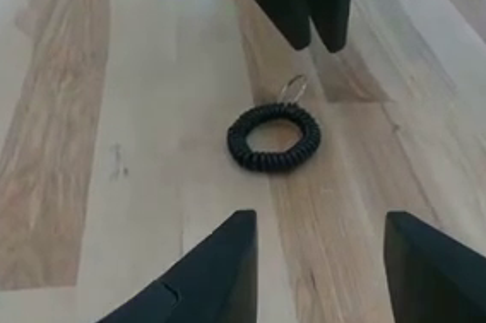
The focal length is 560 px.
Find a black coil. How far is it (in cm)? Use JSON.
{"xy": [254, 159], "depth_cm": 27.9}
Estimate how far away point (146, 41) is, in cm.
36.9
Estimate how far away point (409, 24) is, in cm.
41.0
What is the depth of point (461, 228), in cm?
26.1
